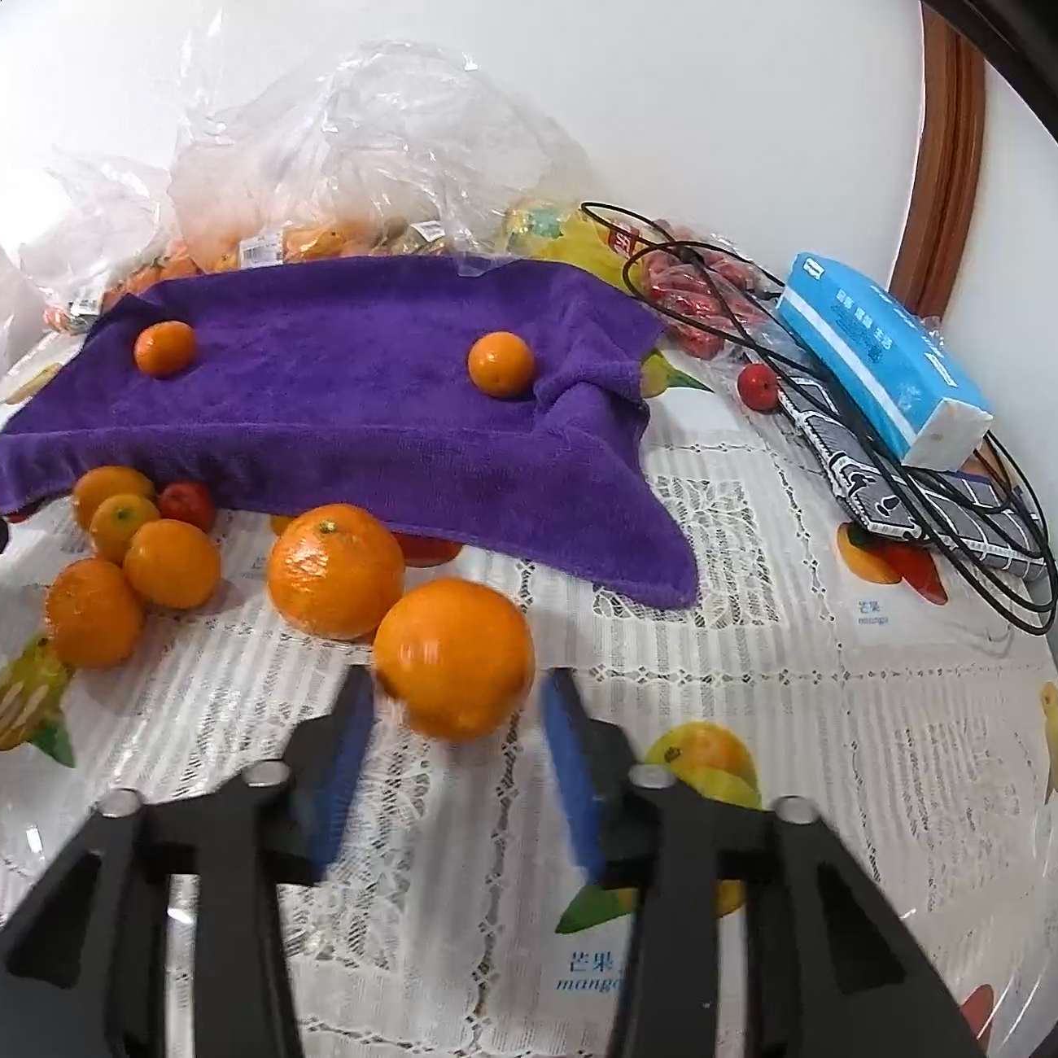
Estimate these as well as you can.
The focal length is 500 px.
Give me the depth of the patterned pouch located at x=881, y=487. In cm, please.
Depth: 17.9cm.

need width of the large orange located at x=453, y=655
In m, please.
Roughly 0.037m.

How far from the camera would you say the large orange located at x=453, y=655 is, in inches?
About 4.4in from the camera.

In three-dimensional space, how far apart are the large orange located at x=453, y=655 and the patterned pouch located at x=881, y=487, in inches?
About 8.8in.

